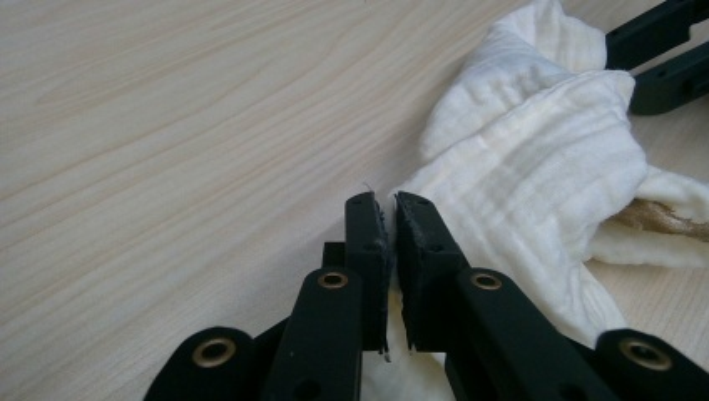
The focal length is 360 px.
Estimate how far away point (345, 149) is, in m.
0.18
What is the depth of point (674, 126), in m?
0.21
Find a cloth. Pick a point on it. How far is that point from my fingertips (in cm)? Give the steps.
Where the fingertips would meet: at (385, 224), depth ≈ 11.4 cm
Cloth: at (535, 171), depth ≈ 10.7 cm
Ahead = object depth - fingertip depth = 10.7 - 11.4 = -0.7 cm
Right of the fingertips ≈ 4.4 cm
Down from the fingertips ≈ -1.6 cm
Total distance = √(ahead² + right² + down²) = √((-0.7)² + 4.4² + (-1.6)²) = 4.7 cm
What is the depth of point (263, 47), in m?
0.22
